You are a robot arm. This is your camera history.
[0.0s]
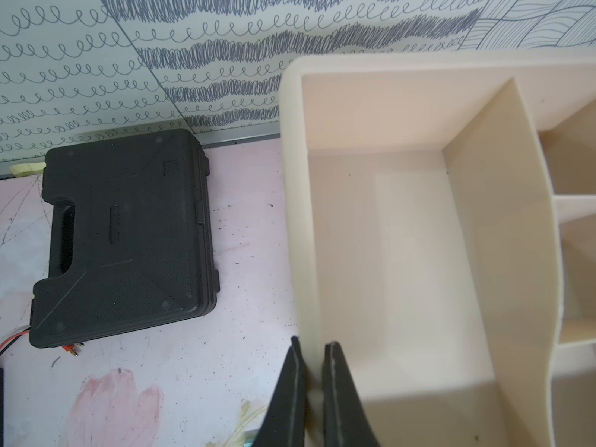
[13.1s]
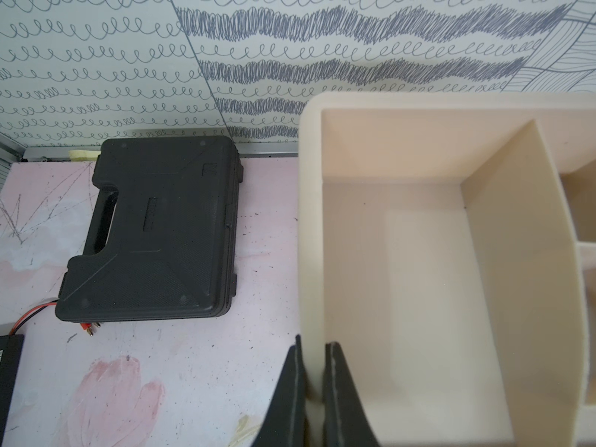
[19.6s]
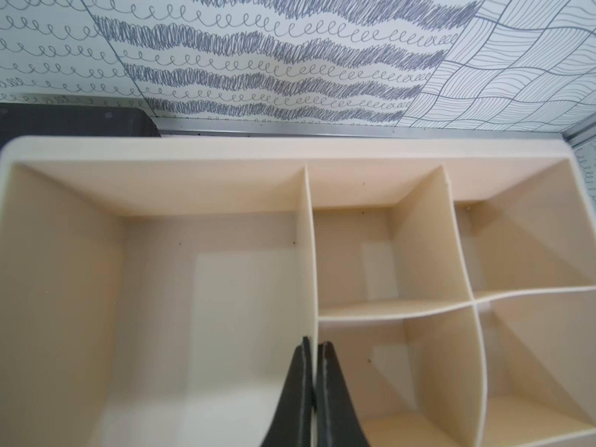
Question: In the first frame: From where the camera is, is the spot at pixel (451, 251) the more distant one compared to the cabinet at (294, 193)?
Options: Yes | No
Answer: Yes

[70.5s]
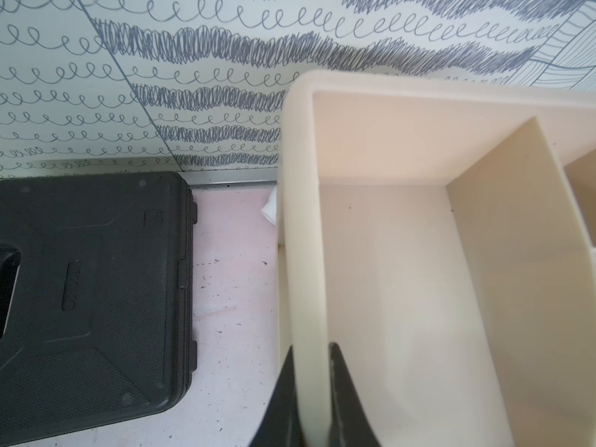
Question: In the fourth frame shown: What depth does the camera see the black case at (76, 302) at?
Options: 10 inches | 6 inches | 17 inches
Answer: 10 inches

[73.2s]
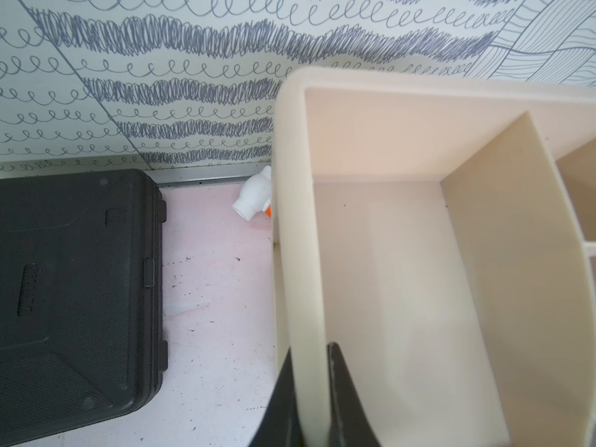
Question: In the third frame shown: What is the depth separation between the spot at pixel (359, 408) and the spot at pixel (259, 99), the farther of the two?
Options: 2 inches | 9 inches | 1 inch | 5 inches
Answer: 9 inches

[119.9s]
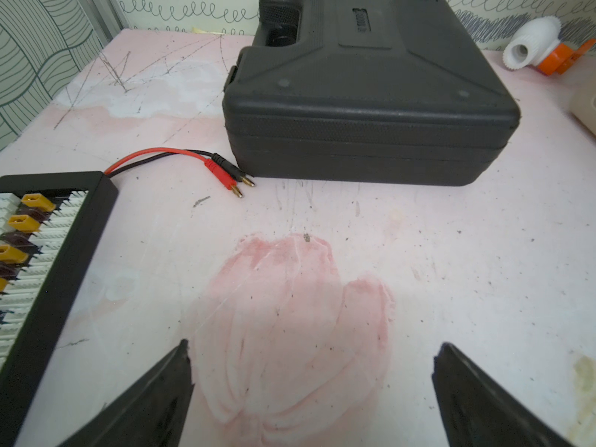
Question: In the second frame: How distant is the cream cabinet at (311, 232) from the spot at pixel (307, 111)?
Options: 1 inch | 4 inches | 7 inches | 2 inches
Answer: 2 inches

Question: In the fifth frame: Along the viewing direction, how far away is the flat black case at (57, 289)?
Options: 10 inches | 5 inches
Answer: 10 inches

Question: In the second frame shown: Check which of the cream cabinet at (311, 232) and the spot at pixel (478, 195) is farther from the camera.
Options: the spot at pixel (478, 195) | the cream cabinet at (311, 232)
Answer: the spot at pixel (478, 195)

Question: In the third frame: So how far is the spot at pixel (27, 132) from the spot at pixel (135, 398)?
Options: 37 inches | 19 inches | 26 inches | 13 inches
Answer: 13 inches

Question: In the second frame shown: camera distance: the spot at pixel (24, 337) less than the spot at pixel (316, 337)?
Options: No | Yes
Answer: No

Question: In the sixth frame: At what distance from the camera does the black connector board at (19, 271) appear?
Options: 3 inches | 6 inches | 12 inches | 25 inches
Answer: 6 inches

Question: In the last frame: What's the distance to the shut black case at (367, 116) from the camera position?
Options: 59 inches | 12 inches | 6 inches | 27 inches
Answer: 6 inches

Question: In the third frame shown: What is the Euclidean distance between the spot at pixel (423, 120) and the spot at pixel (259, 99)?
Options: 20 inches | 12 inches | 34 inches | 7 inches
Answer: 12 inches

